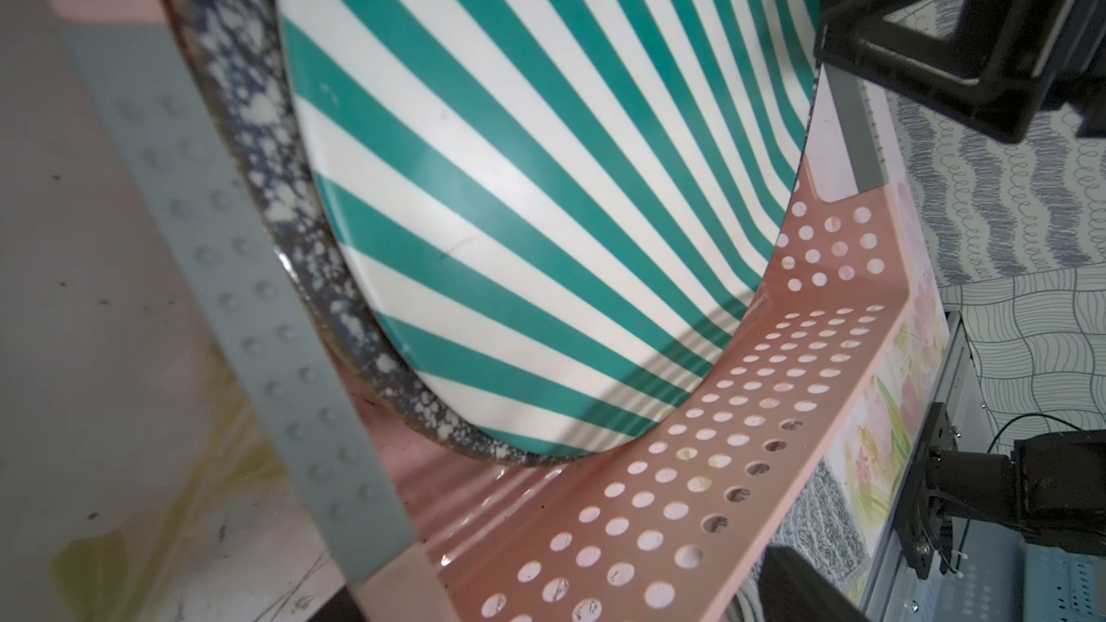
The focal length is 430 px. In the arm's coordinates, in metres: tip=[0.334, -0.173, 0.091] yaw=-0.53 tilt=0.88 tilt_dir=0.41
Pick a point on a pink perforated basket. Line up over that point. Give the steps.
Pink perforated basket: at (641, 521)
Where the gripper would land: (465, 516)
Offset right in the picture ≈ 0.050 m
Offset up in the picture ≈ -0.001 m
Picture right, in the arm's axes = (cos(yaw), sin(yaw)) = (cos(-0.53), sin(-0.53)) = (0.863, -0.506)
Picture up, in the arm's axes = (-sin(yaw), cos(yaw)) = (0.506, 0.863)
Move = offset right · picture right + offset up · picture up = 0.050 · (0.863, -0.506) + (-0.001) · (0.506, 0.863) = (0.043, -0.026) m
Goal = tip + move = (0.334, -0.173) + (0.043, -0.026) = (0.377, -0.199) m
Length of the move = √(0.043² + (-0.026)²) = 0.050 m
Lined up to begin with (within 0.02 m)? 0.050 ≥ 0.02, so no
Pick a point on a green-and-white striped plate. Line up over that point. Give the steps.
Green-and-white striped plate: at (544, 193)
Where the gripper would land: (465, 516)
Offset right in the picture ≈ -0.002 m
Offset up in the picture ≈ 0.094 m
Picture right, in the arm's axes = (cos(yaw), sin(yaw)) = (cos(-0.53), sin(-0.53)) = (0.863, -0.506)
Picture up, in the arm's axes = (-sin(yaw), cos(yaw)) = (0.506, 0.863)
Move = offset right · picture right + offset up · picture up = -0.002 · (0.863, -0.506) + 0.094 · (0.506, 0.863) = (0.046, 0.082) m
Goal = tip + move = (0.334, -0.173) + (0.046, 0.082) = (0.380, -0.091) m
Length of the move = √(0.046² + 0.082²) = 0.094 m
Lined up to begin with (within 0.02 m)? 0.094 ≥ 0.02, so no
